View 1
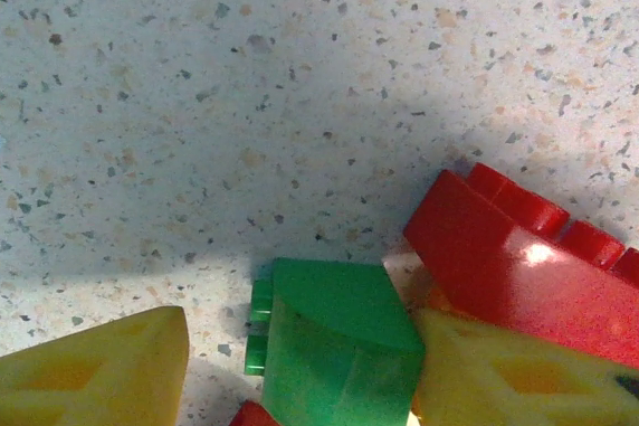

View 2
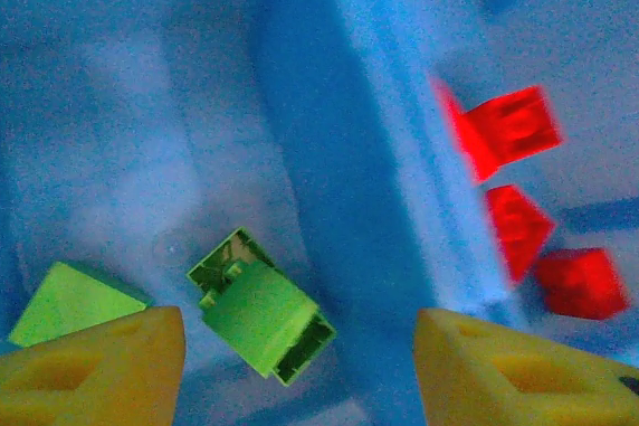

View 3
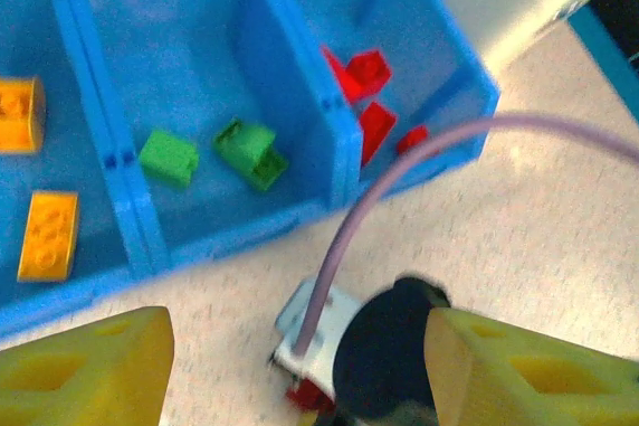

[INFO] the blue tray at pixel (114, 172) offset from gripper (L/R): 11 centimetres left
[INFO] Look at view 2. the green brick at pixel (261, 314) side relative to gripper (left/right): left
